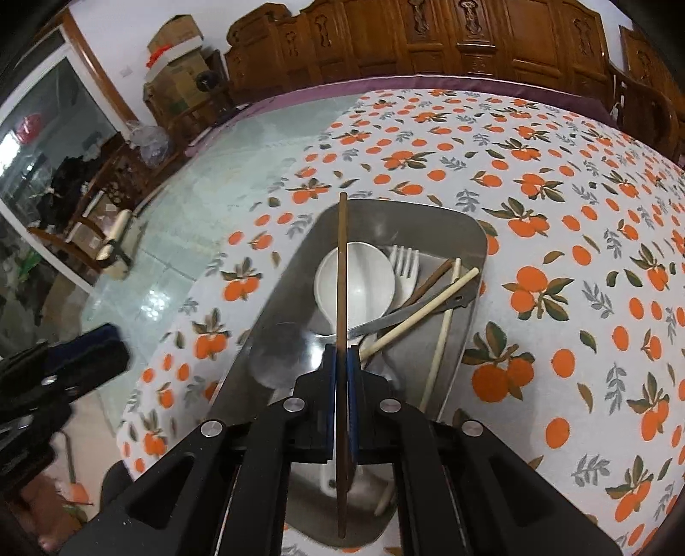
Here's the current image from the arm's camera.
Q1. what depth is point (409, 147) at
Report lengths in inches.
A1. Maybe 12 in.

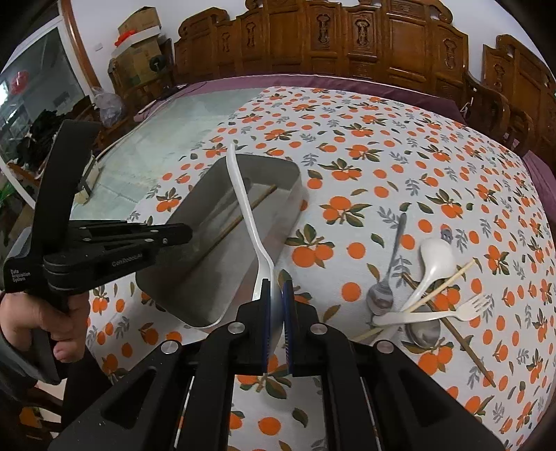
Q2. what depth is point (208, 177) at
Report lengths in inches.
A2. Maybe 10 in.

